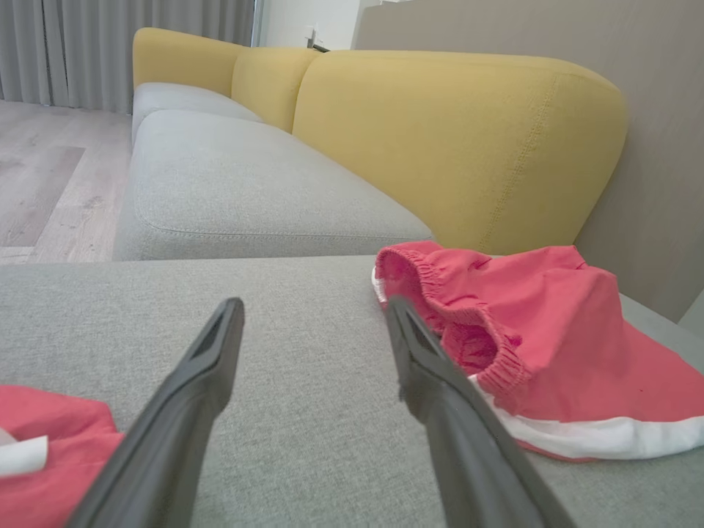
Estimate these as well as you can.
How far apart are the spot at x=634, y=421 and the spot at x=616, y=229 in real space, point to point? (in m) Round it. Tell me briefly.
~0.71 metres
The spot at x=584, y=24 and the spot at x=419, y=438: which of them is farther from the lens? Tell me briefly.
It would be the spot at x=584, y=24.
Distance of the spot at x=691, y=163 from the lens? (in m) Round it. Tell me briefly.
It's roughly 0.71 metres from the lens.
Is the spot at x=634, y=421 more in the foreground than the spot at x=616, y=229?
Yes.
What's the depth to the spot at x=204, y=53? (in m) Round it. Tell me briefly.
Its depth is about 2.25 metres.
What depth does the camera see the spot at x=235, y=20 at? (in m) Round it. Tell me briefly.
Roughly 2.96 metres.
